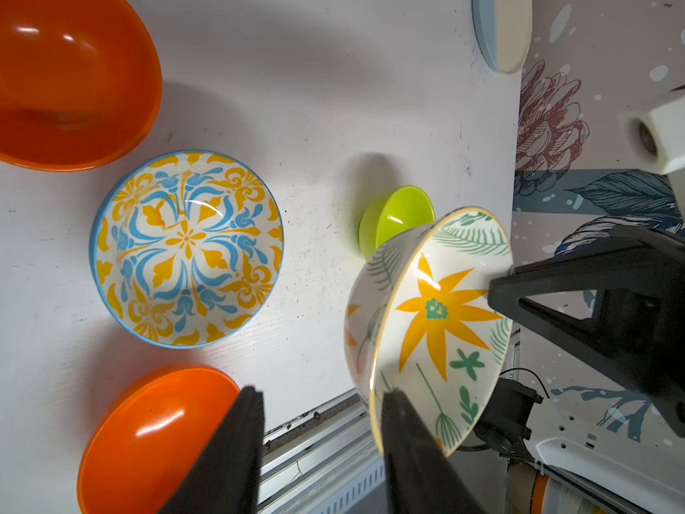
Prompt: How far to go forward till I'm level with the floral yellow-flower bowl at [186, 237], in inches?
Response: Approximately 6.0 in.

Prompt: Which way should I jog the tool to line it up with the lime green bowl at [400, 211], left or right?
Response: Right.

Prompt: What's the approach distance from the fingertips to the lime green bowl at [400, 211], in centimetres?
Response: Approximately 29.5 cm.

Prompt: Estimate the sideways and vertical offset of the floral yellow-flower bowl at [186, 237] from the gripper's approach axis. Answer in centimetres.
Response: Left: 10.7 cm; down: 3.4 cm.

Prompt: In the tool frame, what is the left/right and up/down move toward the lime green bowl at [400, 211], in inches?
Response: Right: 3.6 in; down: 3.2 in.

